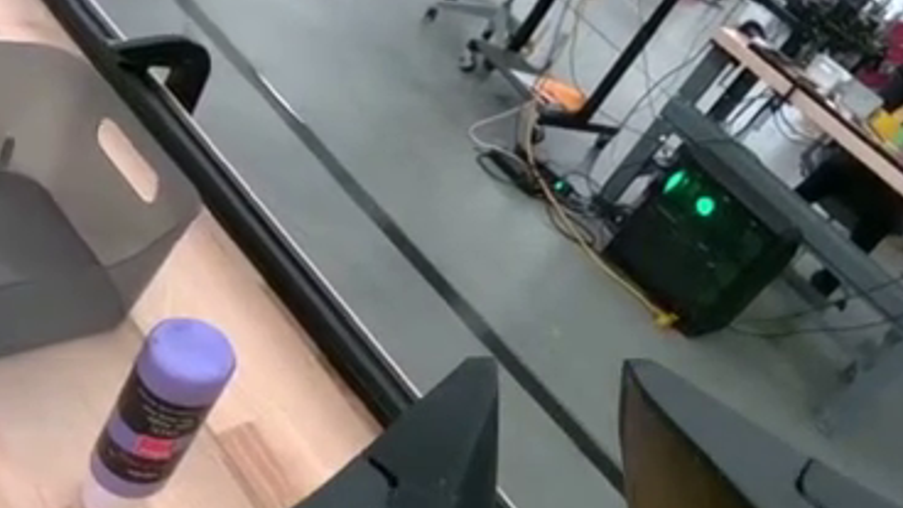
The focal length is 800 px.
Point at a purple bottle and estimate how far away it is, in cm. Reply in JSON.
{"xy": [182, 369], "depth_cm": 29.0}
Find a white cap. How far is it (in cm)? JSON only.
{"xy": [106, 506], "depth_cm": 32.8}
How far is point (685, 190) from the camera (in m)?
2.854
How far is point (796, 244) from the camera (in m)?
2.726
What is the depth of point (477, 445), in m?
0.079
